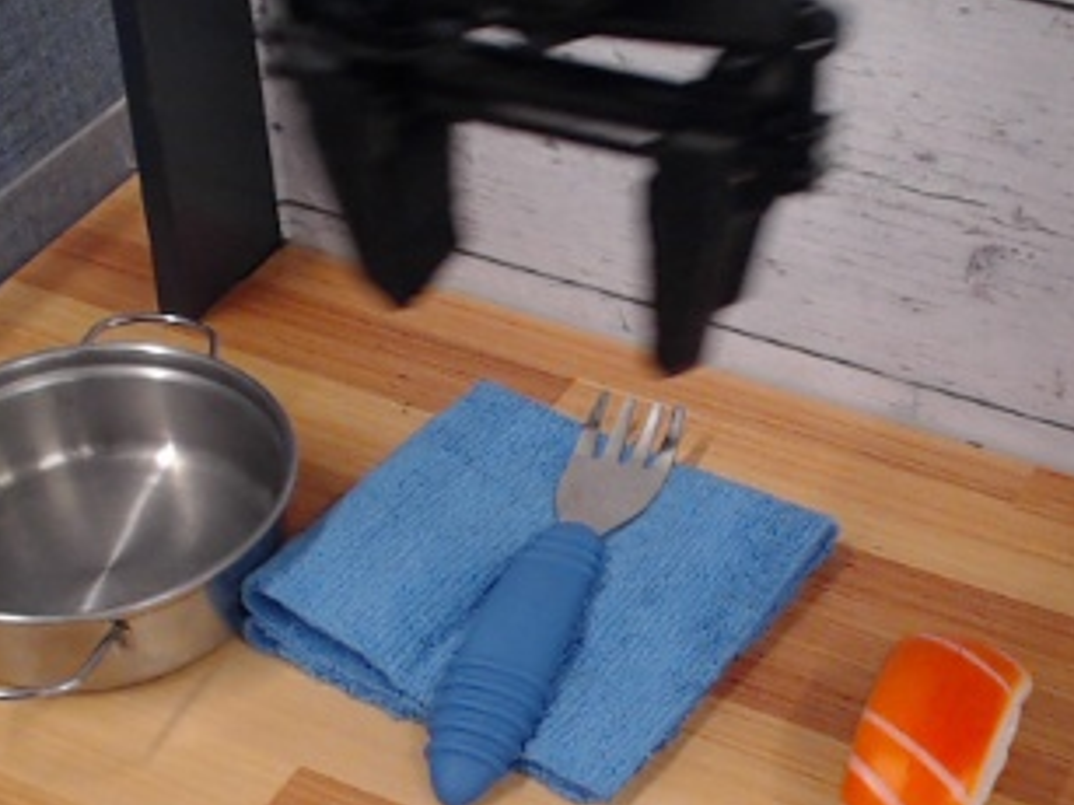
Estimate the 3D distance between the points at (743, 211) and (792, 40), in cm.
3.2
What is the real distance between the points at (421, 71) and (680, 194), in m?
0.052
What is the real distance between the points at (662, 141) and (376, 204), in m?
0.060
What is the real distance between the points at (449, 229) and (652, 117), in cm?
6.6
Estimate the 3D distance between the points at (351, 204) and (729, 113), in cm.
7.5
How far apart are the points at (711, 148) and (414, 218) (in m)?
0.072
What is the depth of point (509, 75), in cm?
35.5
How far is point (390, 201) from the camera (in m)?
0.375
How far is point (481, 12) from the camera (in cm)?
33.6
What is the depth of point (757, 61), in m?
0.344
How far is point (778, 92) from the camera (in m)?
0.352
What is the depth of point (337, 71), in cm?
35.5
